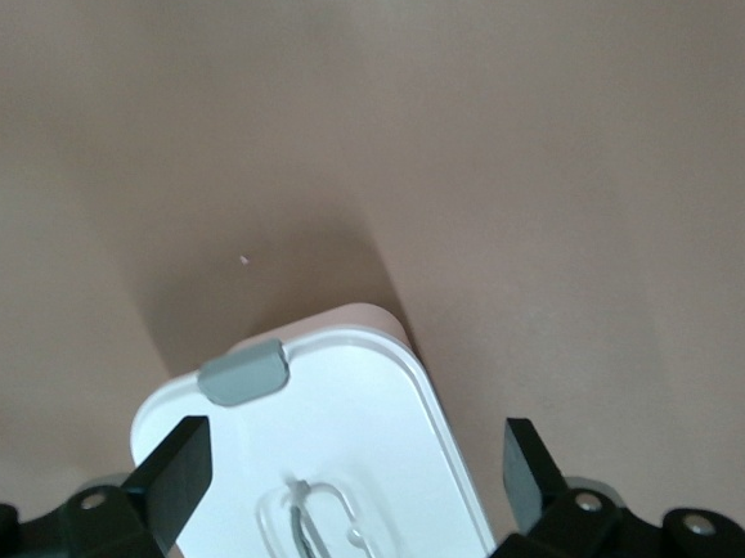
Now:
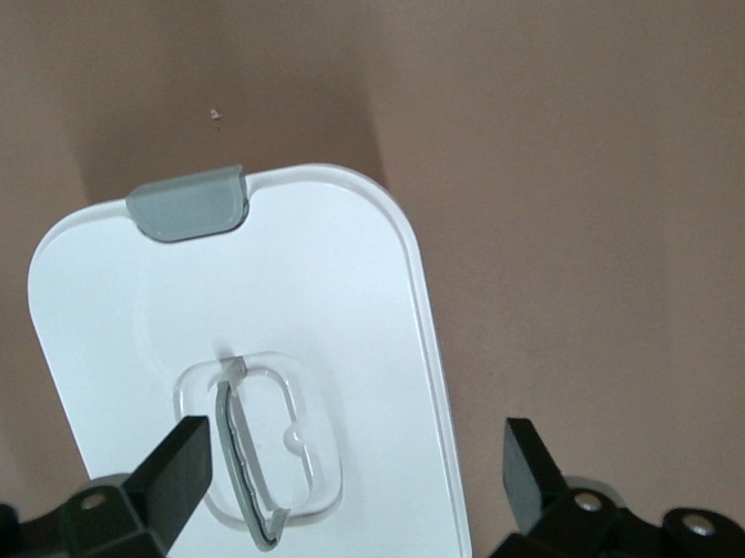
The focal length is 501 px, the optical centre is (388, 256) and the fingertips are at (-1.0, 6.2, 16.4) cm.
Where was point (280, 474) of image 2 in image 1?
out of view
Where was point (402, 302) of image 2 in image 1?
[420, 420]
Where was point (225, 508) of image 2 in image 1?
out of view
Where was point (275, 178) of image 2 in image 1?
[306, 344]
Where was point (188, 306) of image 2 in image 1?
[256, 449]
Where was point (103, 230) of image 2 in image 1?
[183, 405]
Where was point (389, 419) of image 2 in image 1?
[427, 509]
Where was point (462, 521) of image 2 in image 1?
out of view
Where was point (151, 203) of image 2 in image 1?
[216, 381]
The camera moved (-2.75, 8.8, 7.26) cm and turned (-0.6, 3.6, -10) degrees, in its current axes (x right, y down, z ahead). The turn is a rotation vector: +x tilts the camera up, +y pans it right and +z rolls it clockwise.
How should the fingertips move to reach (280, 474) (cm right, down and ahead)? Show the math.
Match in image 1: out of view, so can't triangulate
Estimated depth ≈ 32.0 cm
Right of the camera ≈ -7.0 cm
Down from the camera ≈ 14.1 cm
Offset = (right, down, depth) - fingertips = (-7.0, 14.1, 32.0) - (-1.0, 6.2, 16.4) = (-6.0, 7.9, 15.6) cm
If I closed now, would that point be between the fingertips? no
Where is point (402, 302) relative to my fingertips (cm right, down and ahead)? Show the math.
Match in image 1: (420, 420)
Lens distortion: small
With the camera's turn undone = (420, 420) rotated by (0.6, -3.6, 10) degrees = (360, 415)
Shift in y = 415 - 302 = 113 px
Pixels from centre = 415 - 256 = 159 px
Depth = (focal length * move down - pixels from centre * move ahead) / shift = (501 * 8.8 - 159 * 7.26) / 113 = (4408.8 - 1154.34) / 113 = 3254.46 / 113 = 28.8 cm
Right of the camera = (x - centre x) * depth / focal length = (402 - 388) * 28.8 / 501 = 0.8 cm
Down from the camera = (y - centre y) * depth / focal length = (302 - 256) * 28.8 / 501 = 2.6 cm
Offset = (right, down, depth) - fingertips = (0.8, 2.6, 28.8) - (-1.0, 6.2, 16.4) = (1.8, -3.6, 12.4) cm
If I closed now, would that point be between the fingertips? no
